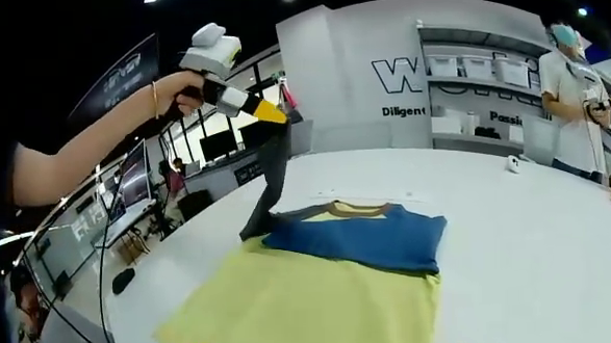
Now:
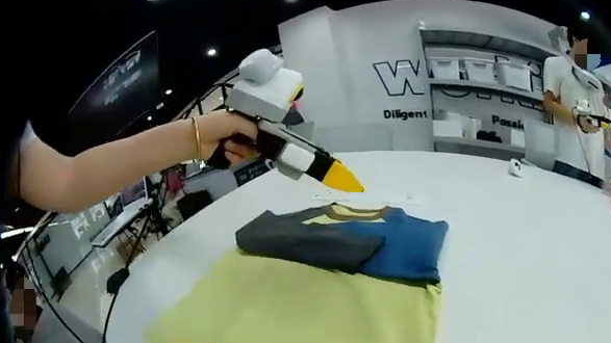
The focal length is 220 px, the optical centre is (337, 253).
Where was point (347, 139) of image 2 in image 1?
[345, 137]
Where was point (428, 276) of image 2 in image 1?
[427, 268]
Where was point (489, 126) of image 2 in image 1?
[487, 122]
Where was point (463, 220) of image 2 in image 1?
[462, 215]
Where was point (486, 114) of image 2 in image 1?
[484, 111]
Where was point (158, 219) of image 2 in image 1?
[160, 220]
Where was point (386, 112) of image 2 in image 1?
[385, 110]
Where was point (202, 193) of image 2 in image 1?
[202, 193]
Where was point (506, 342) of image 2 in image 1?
[503, 330]
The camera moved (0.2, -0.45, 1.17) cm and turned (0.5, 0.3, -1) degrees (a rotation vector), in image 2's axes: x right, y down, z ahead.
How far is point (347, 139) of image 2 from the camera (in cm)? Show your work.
Same point in image 1: (345, 137)
Lens distortion: too large to triangulate
Estimated depth ≈ 109.6 cm
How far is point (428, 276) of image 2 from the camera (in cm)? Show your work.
Same point in image 1: (427, 268)
Lens distortion: too large to triangulate
Estimated depth ≈ 23.6 cm
